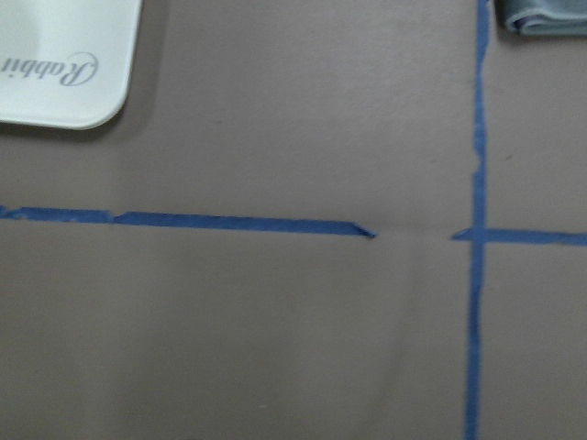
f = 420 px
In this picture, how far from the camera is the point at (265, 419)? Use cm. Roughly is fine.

30 cm.

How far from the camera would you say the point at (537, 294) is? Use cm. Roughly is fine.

30 cm.

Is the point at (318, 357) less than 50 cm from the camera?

Yes.

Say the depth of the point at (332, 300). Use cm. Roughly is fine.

30 cm.

